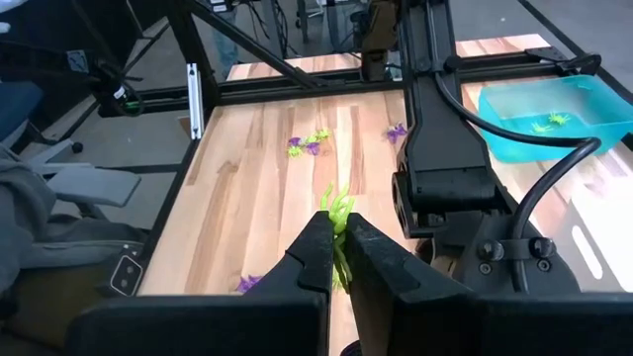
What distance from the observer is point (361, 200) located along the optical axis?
485 millimetres

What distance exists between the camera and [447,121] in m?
0.245

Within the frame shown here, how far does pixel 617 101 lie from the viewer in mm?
469

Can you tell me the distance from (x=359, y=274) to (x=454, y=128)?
0.196 metres

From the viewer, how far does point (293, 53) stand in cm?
252.1

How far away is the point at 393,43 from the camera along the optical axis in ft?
1.919

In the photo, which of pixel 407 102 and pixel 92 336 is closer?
pixel 92 336

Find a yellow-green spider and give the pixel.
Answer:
[337,210]

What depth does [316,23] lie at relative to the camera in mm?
2837

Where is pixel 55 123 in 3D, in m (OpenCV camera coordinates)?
(-1.947, -0.397, 2.380)

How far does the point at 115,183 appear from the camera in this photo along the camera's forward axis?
74.7 centimetres

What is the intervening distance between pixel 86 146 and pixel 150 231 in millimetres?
2112

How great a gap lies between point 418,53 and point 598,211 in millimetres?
266

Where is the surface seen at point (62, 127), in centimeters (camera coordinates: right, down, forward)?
(-187.4, -36.3, 235.3)

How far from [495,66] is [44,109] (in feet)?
9.314

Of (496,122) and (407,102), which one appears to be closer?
(407,102)

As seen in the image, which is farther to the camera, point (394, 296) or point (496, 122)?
point (496, 122)

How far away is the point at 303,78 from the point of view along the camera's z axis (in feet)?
2.218
